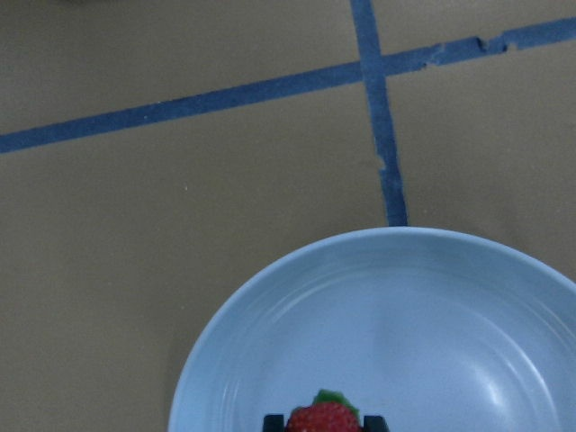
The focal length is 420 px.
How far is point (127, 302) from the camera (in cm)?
21.0
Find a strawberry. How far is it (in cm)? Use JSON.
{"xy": [322, 416], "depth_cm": 14.6}
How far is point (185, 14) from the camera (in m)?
0.205
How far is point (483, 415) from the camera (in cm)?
18.2
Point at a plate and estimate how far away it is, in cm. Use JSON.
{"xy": [443, 330], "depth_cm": 18.4}
